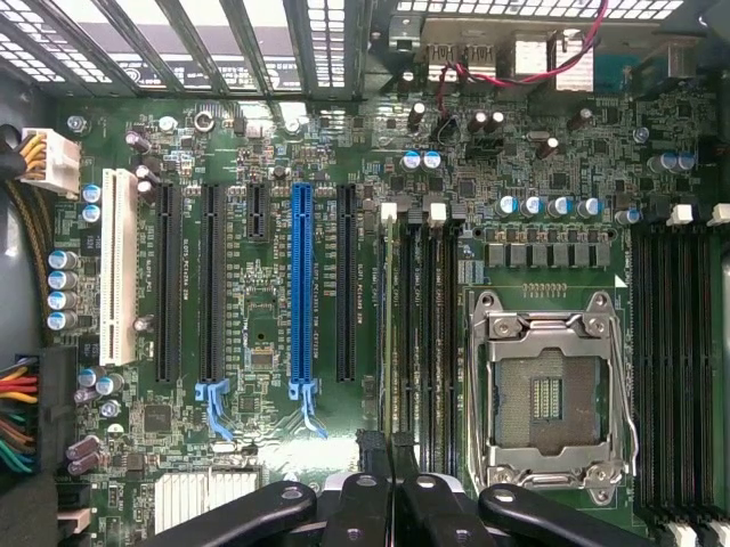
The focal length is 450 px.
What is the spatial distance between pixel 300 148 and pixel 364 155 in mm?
30

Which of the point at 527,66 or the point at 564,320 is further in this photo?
the point at 564,320

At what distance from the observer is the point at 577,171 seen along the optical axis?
0.718 feet

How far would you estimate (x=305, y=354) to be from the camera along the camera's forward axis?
20.2 centimetres

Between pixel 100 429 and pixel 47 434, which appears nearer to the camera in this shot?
pixel 47 434

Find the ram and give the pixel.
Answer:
(388, 342)

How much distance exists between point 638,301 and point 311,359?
0.160 meters

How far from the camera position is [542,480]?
20.9 cm

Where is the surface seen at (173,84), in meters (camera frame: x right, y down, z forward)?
(-0.085, -0.087, 0.200)

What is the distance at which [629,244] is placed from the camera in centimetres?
21.9

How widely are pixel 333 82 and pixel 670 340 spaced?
200 millimetres

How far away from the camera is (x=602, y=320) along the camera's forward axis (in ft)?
0.694

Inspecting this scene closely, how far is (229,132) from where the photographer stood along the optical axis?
21.1 cm

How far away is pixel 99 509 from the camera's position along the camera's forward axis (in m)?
0.204

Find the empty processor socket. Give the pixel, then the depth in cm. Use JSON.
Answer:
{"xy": [549, 393], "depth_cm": 21.3}

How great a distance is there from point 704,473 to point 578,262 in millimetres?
119

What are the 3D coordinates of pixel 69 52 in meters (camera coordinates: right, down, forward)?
(-0.114, -0.087, 0.172)

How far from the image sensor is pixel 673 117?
0.730 ft
